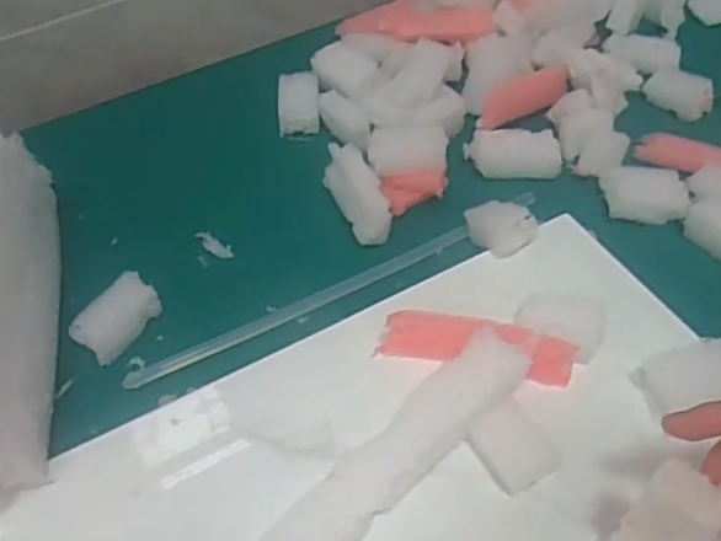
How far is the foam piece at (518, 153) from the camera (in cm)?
49.9
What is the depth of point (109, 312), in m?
0.412
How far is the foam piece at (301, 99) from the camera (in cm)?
54.4
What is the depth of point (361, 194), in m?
0.457
